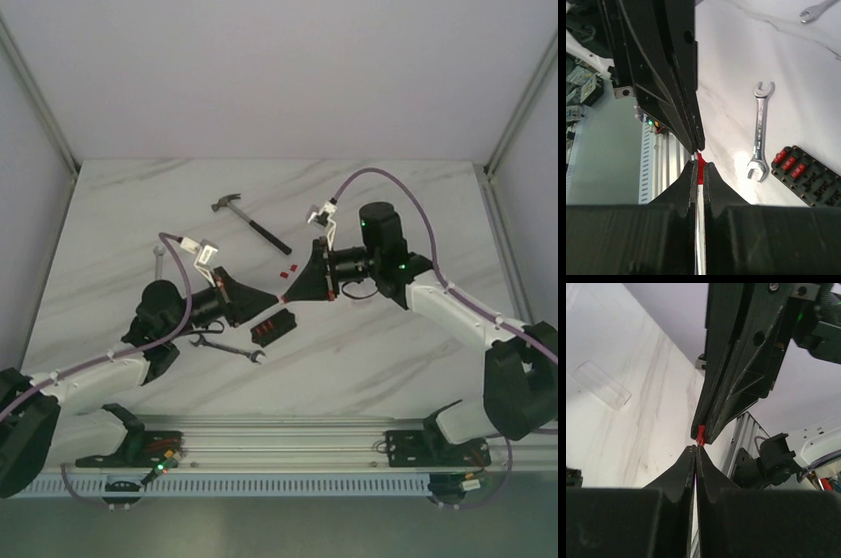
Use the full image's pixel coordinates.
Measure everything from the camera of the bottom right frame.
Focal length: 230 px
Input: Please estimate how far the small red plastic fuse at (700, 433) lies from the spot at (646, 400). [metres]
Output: 0.322 m
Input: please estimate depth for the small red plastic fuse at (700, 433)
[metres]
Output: 0.159 m
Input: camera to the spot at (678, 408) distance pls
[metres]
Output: 0.518 m
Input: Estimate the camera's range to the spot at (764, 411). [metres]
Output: 0.781 m
